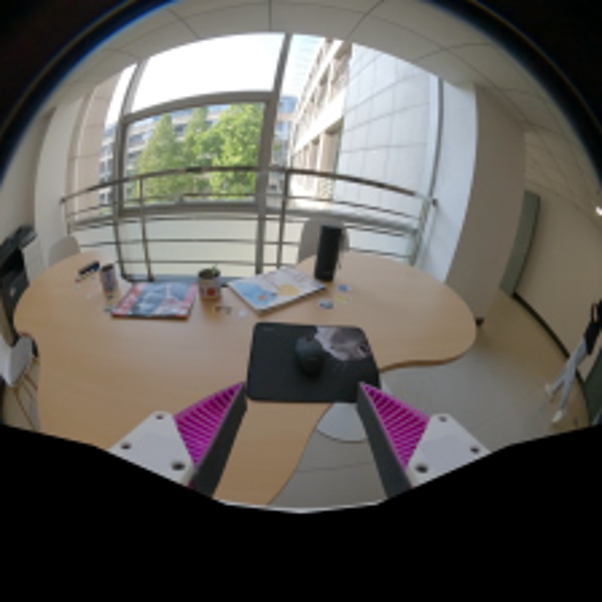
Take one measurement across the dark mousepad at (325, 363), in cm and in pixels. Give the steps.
Real size ≈ 29.1 cm
Edges: (251, 360), (375, 366)
Size in the image = √((375 - 251)² + (366 - 360)²) = 124 px
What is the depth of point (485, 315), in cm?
209.4
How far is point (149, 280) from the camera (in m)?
2.00
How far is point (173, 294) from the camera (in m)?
0.68
